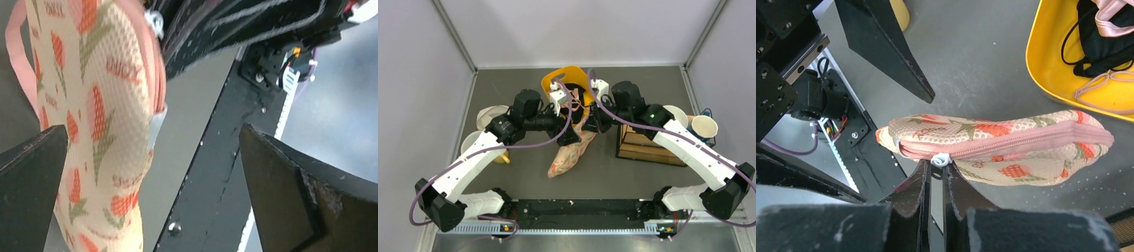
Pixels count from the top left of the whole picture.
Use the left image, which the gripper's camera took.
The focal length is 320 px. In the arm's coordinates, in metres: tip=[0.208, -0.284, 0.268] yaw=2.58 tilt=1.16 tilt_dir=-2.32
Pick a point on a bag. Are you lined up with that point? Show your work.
Bag: at (97, 100)
Where the gripper would land if it went straight down: (151, 133)
Error right in the image ≈ -0.027 m
Error up in the image ≈ 0.014 m
Image right, in the arm's axes = (cos(yaw), sin(yaw)) = (cos(2.58), sin(2.58)) = (-0.846, 0.533)
Image up, in the arm's axes = (-sin(yaw), cos(yaw)) = (-0.533, -0.846)
Move = error right * image right + error up * image up = -0.027 * (-0.846, 0.533) + 0.014 * (-0.533, -0.846) = (0.015, -0.026) m
New position = tip + move = (0.208, -0.284) + (0.015, -0.026) = (0.223, -0.310) m
Distance to move = sqrt(0.015^2 + (-0.026)^2) = 0.030 m
Lined up (within 0.02 m)? 0.030 >= 0.02, so no
